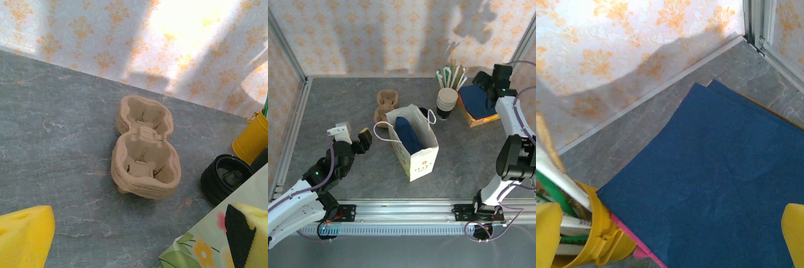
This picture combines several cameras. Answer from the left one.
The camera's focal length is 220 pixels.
<question>How far is the brown pulp cup carrier near (144, 148) from me, looking through this camera (inches)? No need to be exact.</question>
<answer>Roughly 15 inches from the viewpoint.</answer>
